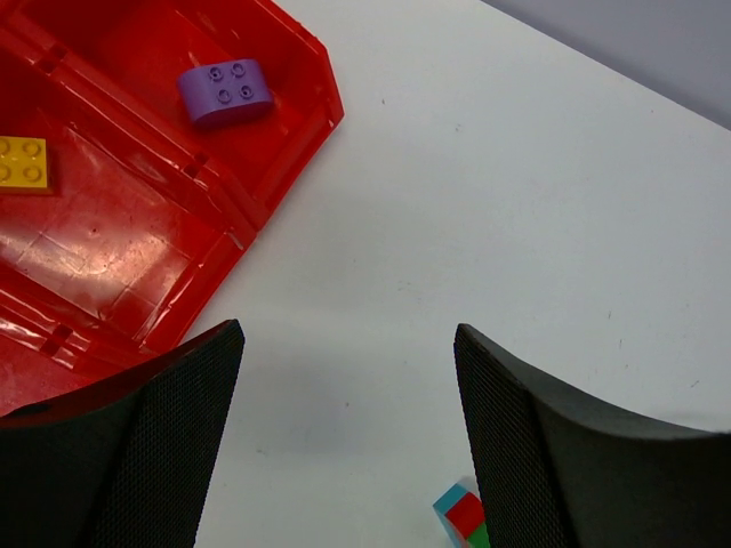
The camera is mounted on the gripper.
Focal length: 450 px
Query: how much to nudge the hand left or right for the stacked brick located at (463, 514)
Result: 3.6 inches to the right.
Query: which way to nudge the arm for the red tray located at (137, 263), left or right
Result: Left.
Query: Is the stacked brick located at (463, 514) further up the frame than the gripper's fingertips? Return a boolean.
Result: False.
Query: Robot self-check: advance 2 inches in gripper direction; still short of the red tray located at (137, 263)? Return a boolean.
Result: True
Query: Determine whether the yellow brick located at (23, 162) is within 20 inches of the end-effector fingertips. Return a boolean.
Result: True
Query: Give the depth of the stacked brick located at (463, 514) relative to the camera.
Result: 15.0 inches.
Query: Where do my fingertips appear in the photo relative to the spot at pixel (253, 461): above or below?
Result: Above.
